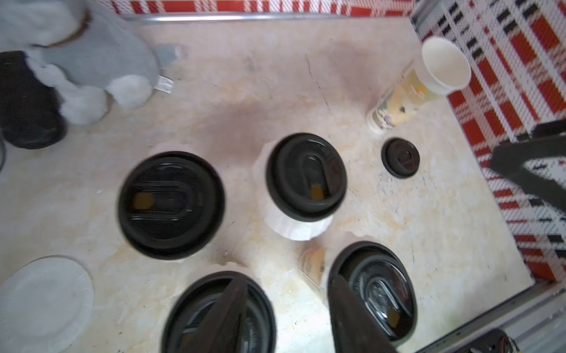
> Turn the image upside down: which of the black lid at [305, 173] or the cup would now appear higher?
The black lid.
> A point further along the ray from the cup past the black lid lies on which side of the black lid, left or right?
Left.
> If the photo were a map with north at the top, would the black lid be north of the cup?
No.
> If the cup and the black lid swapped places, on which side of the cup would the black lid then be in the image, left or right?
Right.
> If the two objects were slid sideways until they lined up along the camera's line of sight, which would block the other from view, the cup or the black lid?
The black lid.
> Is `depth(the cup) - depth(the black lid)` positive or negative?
Positive.
